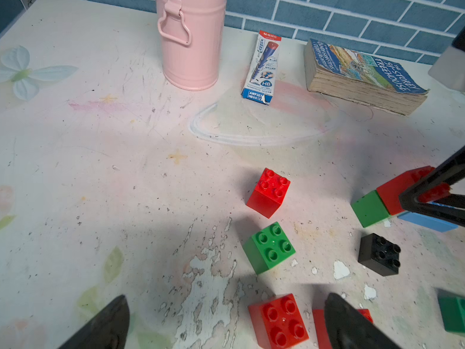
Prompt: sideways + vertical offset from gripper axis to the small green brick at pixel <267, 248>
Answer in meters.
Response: Right by 0.037 m, down by 0.045 m

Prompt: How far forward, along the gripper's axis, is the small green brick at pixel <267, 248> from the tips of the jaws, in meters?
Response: 0.077 m

